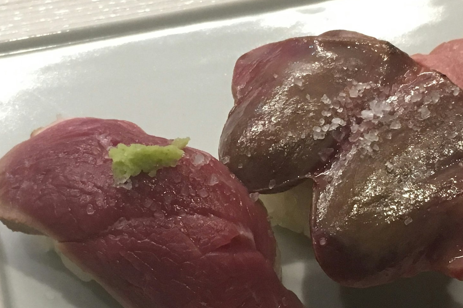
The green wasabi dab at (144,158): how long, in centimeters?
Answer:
1.6 centimetres.
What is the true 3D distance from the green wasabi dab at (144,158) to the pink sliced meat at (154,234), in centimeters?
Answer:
1.6 centimetres.
